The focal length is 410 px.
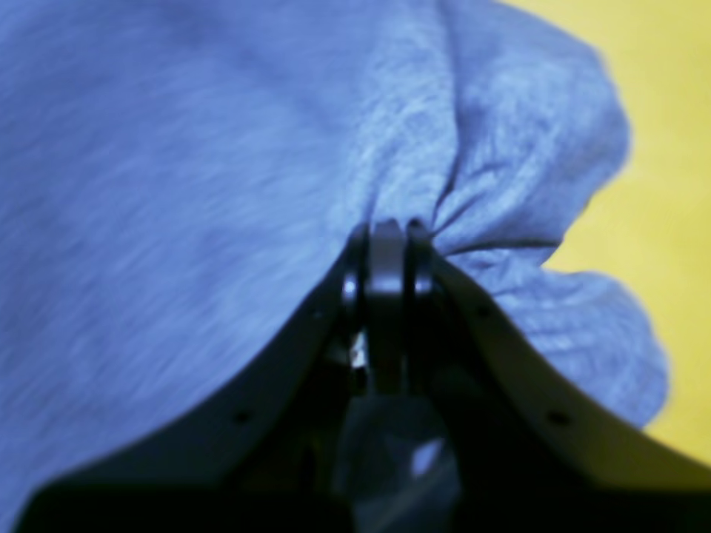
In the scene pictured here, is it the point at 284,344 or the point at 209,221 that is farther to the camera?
the point at 209,221

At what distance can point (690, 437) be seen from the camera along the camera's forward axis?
5.76 inches

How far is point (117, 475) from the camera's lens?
0.164 ft

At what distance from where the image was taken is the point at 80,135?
0.567ft

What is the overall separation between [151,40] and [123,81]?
21mm

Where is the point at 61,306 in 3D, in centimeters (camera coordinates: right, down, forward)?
(-11.2, 1.5, 16.6)

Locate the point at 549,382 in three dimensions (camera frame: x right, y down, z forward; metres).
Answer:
(0.031, 0.019, 0.062)

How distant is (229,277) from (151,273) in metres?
0.03

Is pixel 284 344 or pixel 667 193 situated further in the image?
pixel 667 193

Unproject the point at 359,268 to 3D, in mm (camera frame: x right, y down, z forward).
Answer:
(1, 0, 98)

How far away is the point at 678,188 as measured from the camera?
0.512 feet

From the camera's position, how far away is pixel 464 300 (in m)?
0.08

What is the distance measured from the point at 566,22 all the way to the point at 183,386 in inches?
8.48

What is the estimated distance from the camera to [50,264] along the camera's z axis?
6.62 inches

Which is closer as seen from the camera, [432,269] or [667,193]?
[432,269]

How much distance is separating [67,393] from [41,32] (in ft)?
0.48

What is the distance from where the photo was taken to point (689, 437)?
14.6 cm

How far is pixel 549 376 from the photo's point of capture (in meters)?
0.06

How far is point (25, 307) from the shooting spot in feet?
0.55

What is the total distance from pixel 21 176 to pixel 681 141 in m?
0.27
